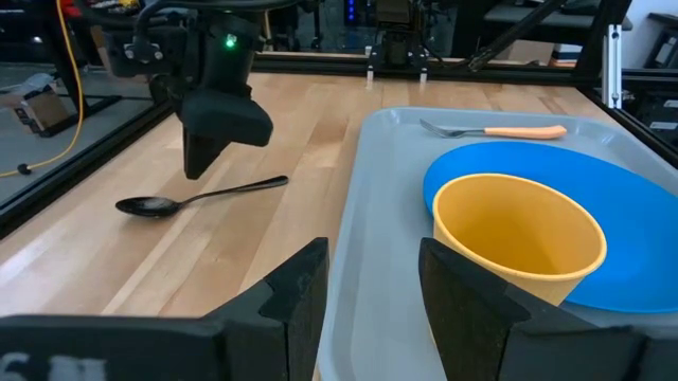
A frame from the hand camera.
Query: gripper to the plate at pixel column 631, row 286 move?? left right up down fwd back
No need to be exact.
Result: right by 21 cm / down by 10 cm / forward by 12 cm
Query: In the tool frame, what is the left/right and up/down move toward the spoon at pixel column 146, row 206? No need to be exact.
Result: left by 20 cm / down by 7 cm
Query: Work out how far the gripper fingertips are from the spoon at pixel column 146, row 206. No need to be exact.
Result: about 30 cm
